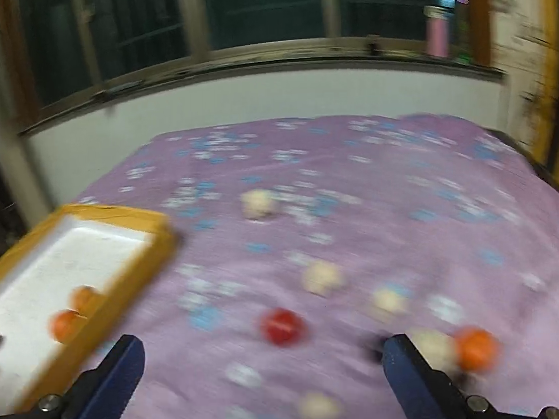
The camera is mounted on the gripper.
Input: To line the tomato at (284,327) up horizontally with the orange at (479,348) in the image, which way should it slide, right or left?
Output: right
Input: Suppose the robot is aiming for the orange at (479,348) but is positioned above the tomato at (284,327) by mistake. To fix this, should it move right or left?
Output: right
